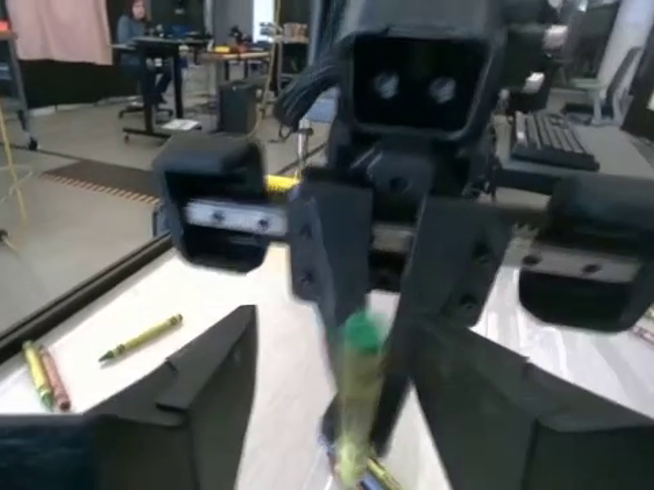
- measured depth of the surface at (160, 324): 16.9 in
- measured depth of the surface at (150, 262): 21.9 in
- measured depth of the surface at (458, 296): 6.2 in
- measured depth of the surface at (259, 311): 18.9 in
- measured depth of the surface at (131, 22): 163.3 in
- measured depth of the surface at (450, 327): 3.7 in
